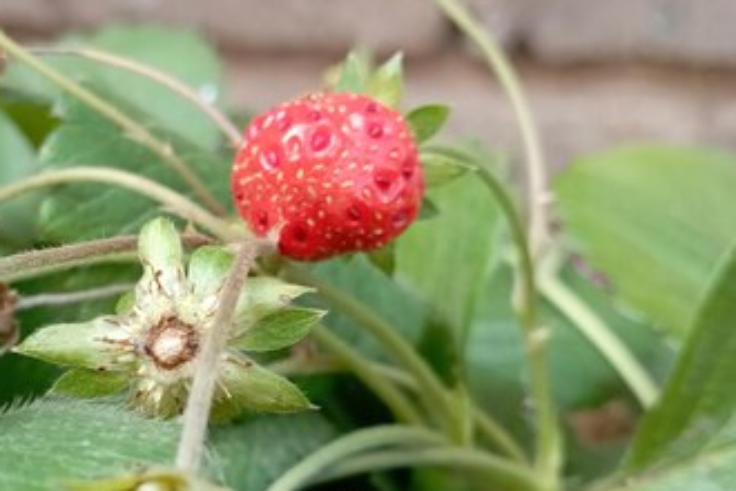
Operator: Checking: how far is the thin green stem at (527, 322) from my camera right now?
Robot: 0.229 m.
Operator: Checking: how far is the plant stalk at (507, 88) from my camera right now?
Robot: 0.247 m.
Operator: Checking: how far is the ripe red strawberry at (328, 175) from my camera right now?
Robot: 0.188 m.
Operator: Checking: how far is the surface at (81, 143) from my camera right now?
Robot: 0.217 m.
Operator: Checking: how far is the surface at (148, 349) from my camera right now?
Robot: 0.181 m.
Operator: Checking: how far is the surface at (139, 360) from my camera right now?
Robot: 0.182 m.
